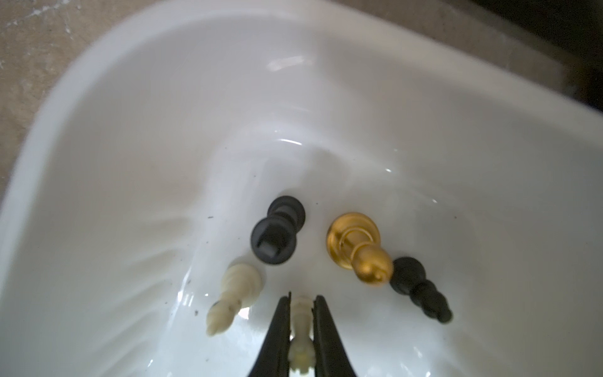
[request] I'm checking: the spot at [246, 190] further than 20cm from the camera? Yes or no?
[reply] No.
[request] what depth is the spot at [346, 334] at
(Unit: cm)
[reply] 10.8
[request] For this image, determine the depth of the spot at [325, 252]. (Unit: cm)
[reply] 10.6
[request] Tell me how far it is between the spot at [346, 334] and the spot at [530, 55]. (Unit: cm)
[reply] 16.0
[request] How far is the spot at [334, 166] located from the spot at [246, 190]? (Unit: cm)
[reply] 4.5
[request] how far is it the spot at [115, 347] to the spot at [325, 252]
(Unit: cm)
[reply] 9.5
